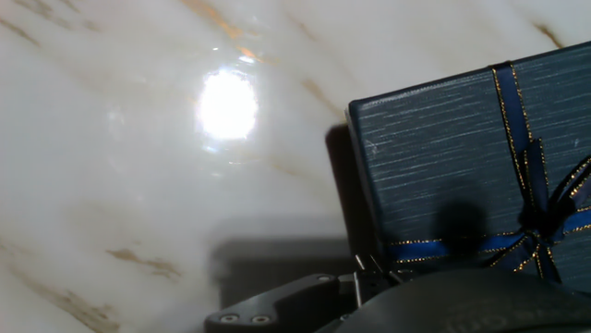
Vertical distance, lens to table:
267 millimetres
